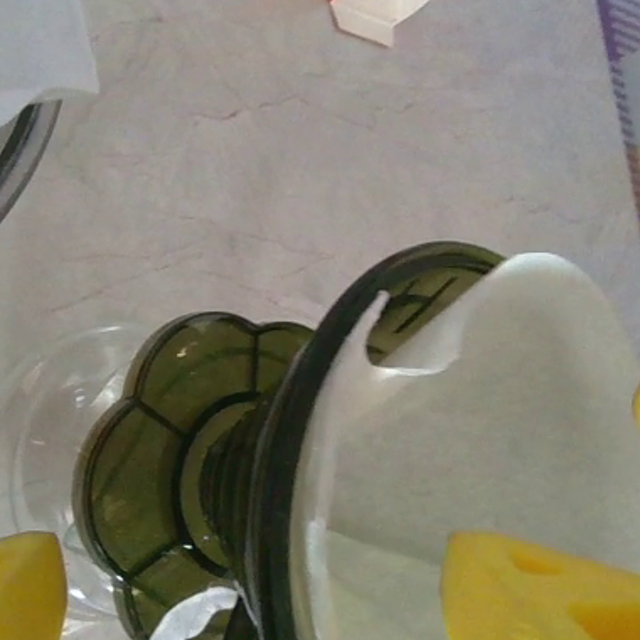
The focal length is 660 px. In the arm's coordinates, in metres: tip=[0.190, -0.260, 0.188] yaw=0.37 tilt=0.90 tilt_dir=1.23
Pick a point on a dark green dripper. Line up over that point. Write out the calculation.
Dark green dripper: pixel (160, 475)
Spot straight below the gripper: (253, 567)
Gap right in the image ≈ 0.026 m (measured parallel to the ground, though from here the point appears left of the landing spot)
Gap up in the image ≈ 0.010 m
Image right, in the arm's axes = (cos(yaw), sin(yaw)) = (cos(0.37), sin(0.37)) = (0.932, 0.362)
Image up, in the arm's axes = (-sin(yaw), cos(yaw)) = (-0.362, 0.932)
Move = gap right × image right + gap up × image up = 0.026 × (0.932, 0.362) + 0.010 × (-0.362, 0.932) = (0.021, 0.019) m
Target = tip + move = (0.190, -0.260) + (0.021, 0.019) = (0.211, -0.241) m
Length of the move = √(0.021² + 0.019²) = 0.028 m
Already lined up (within 0.02 m)? 0.028 ≥ 0.02, so no
